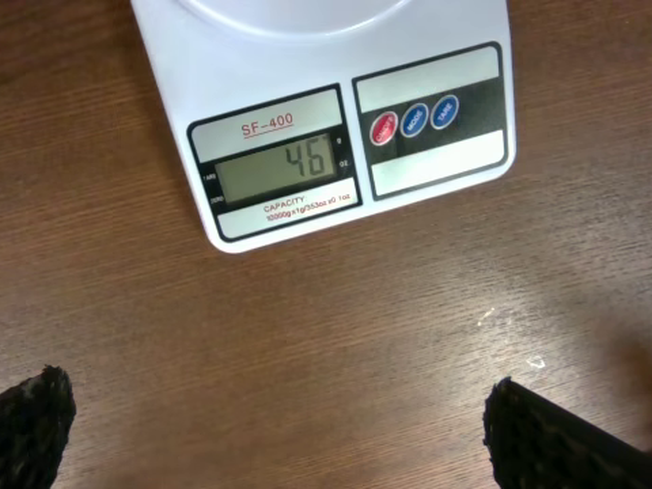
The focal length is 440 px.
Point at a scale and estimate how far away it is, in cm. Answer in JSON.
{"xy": [258, 68], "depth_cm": 18.2}
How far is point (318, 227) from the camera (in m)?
0.209
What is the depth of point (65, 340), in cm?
22.3
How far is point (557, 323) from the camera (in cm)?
24.9
